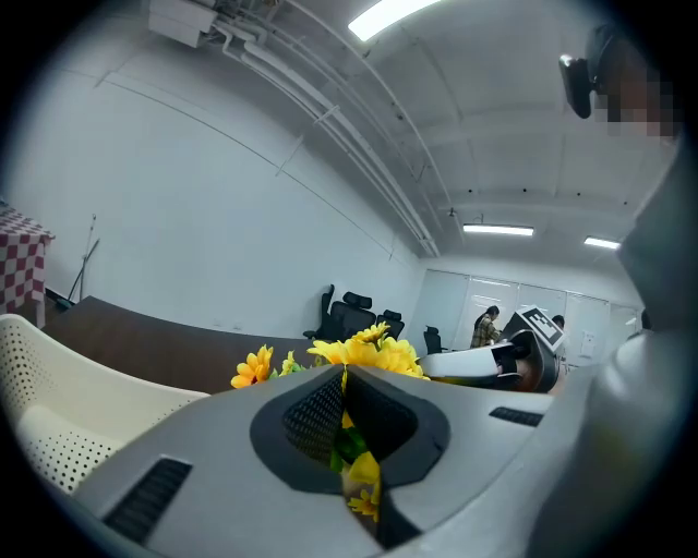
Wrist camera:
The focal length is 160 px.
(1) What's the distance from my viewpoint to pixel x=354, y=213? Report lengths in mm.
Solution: 2404 mm.
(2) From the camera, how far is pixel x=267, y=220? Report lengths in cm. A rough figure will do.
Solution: 158 cm.
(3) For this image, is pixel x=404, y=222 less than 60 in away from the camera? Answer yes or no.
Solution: No.
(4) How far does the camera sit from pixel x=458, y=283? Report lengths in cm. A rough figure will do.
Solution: 334 cm.
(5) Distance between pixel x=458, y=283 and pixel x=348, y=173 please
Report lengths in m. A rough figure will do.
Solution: 3.22 m.
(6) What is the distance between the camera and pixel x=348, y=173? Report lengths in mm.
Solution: 2191 mm.
